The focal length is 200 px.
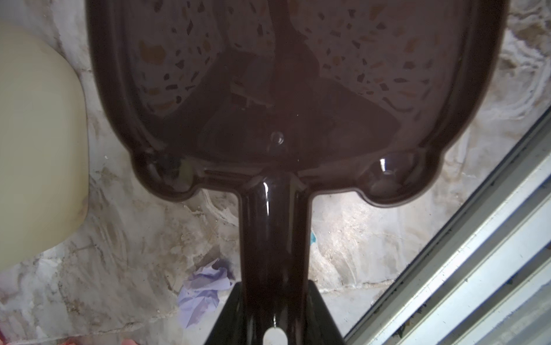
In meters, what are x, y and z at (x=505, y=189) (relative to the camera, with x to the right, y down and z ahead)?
(0.154, 0.011, 0.135)

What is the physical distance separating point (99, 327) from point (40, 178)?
0.595 ft

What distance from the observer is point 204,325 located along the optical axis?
190mm

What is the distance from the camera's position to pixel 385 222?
148 mm

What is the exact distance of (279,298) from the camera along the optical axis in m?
0.076

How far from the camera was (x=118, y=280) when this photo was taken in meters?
0.202

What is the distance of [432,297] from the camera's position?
15.1 centimetres

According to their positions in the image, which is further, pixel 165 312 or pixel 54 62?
pixel 165 312

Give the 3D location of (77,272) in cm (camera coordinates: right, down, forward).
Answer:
(-22.2, 10.4, 21.0)

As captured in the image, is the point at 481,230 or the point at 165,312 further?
the point at 165,312

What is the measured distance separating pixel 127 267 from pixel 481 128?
316 millimetres

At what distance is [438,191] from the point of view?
0.140 m

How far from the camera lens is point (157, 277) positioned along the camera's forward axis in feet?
0.630

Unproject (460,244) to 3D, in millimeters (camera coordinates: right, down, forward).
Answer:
(135, 49, 144)

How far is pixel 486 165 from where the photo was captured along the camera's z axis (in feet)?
0.437

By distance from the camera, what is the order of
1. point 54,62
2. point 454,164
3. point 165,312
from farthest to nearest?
point 165,312 → point 54,62 → point 454,164

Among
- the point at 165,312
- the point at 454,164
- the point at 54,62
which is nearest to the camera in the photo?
the point at 454,164

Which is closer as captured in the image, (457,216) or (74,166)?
(457,216)

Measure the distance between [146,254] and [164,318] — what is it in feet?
0.227

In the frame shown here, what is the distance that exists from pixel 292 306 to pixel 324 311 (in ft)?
0.048

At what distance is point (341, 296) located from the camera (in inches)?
6.39

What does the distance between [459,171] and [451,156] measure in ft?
0.038

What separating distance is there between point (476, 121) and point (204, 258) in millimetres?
228
